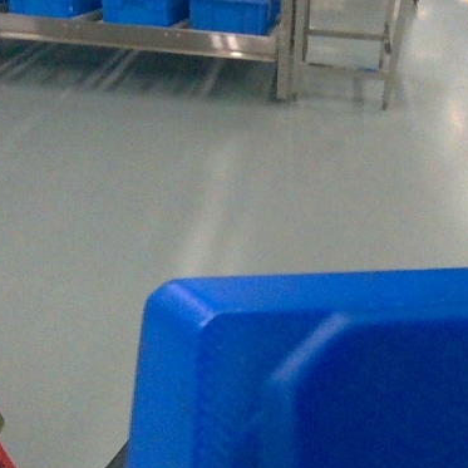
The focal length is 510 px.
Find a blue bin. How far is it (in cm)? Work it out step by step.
Pixel: (237, 8)
Edges: (190, 3), (276, 11)
Apparent size = √((276 − 190)² + (11 − 3)²) = 86 px
Physical size ≈ 39.8 cm
Depth = focal length × physical size / apparent size = 510 × 39.8 / 86 = 236.0 cm
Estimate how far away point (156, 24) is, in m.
2.33
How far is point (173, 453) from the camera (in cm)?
6.2
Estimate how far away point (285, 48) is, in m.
2.44
